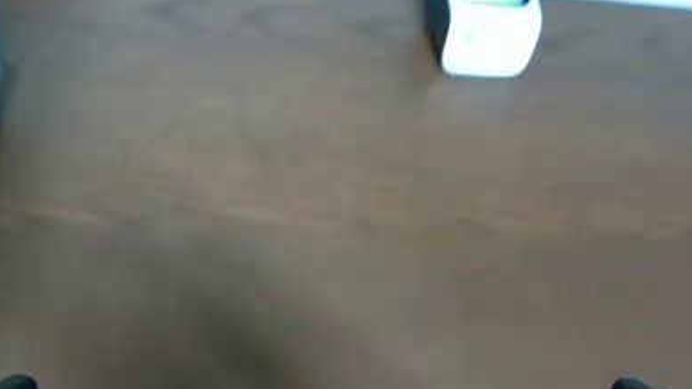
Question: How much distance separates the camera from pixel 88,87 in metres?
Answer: 0.469 m.

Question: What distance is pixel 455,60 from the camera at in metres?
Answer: 0.558 m.

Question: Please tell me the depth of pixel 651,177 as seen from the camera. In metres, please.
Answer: 0.523 m.

